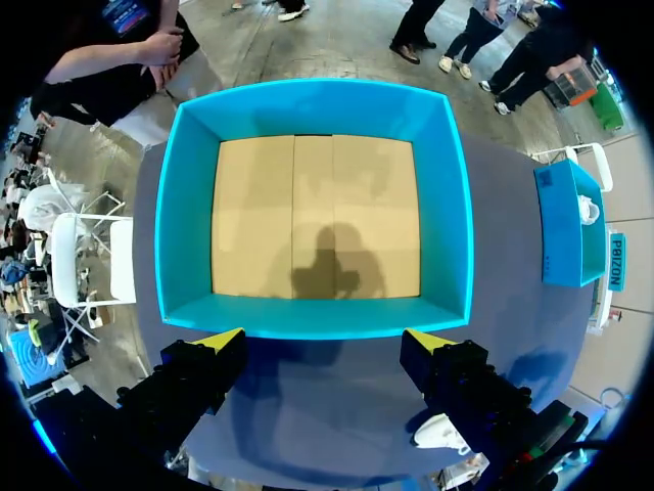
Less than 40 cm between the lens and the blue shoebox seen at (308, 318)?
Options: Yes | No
Yes
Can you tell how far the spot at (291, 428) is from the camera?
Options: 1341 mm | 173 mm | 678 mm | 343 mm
343 mm
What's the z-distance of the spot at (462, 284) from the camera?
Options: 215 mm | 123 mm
215 mm
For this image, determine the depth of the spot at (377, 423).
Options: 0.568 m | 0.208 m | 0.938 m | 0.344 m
0.344 m
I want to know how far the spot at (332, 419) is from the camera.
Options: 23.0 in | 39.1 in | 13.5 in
13.5 in
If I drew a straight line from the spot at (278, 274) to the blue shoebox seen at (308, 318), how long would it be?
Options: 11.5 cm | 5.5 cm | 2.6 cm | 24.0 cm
11.5 cm
